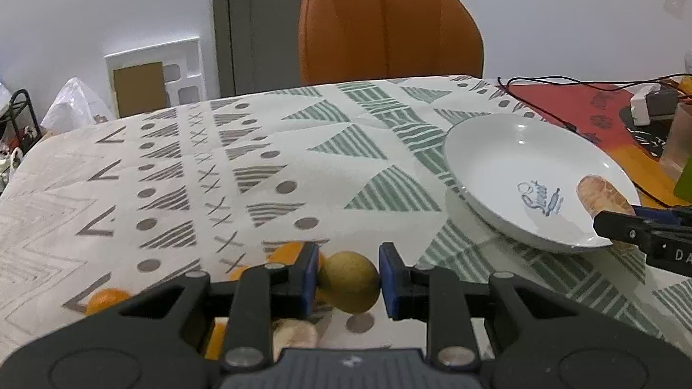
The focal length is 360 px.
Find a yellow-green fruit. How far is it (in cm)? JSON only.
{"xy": [348, 278], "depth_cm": 12.9}
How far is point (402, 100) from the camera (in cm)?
48.7
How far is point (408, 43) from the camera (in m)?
0.83
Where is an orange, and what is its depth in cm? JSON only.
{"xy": [104, 298], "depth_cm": 16.9}
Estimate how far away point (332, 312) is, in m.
0.22
